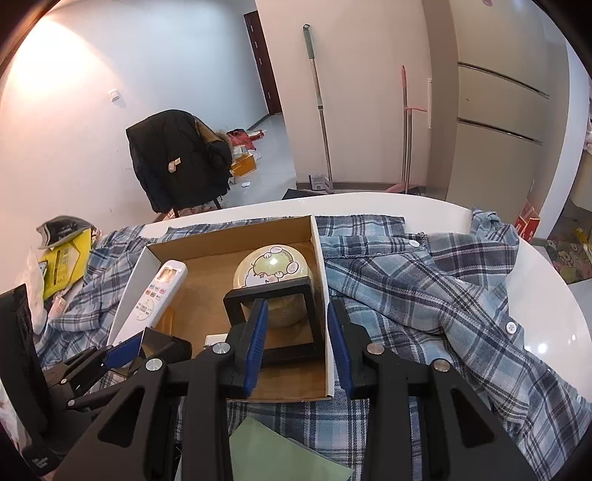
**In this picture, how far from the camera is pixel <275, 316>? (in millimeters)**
Somewhere near 180mm.

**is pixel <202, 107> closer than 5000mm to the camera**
Yes

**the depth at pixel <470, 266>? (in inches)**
Maybe 7.1in.

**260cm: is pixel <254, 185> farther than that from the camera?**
No

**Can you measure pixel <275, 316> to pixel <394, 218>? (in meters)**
That's roughly 0.199m.

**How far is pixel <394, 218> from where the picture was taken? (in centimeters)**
Pixel <394, 218> sits about 27.6cm away.

